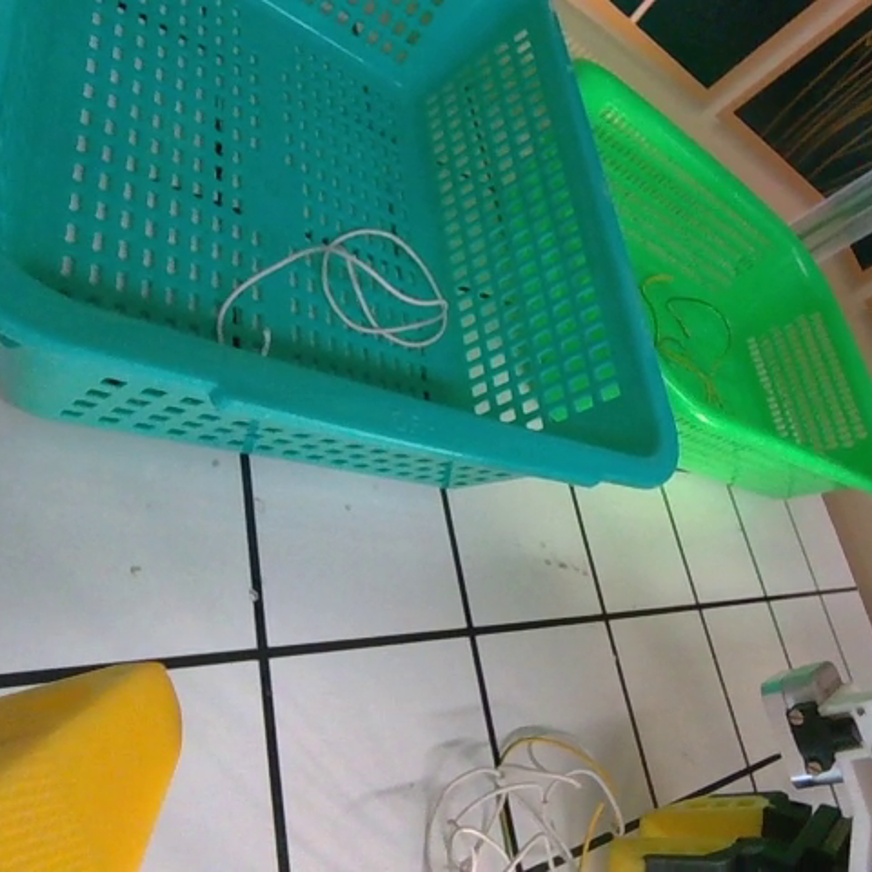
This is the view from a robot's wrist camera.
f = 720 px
<question>gripper to the teal basket @ (146, 149): go left or go right?</question>
<answer>I'm going with left.</answer>
<question>Tool tip moves 20 cm along its heading. Still short of the teal basket @ (146, 149) afterwards? (yes/no)</question>
<answer>yes</answer>
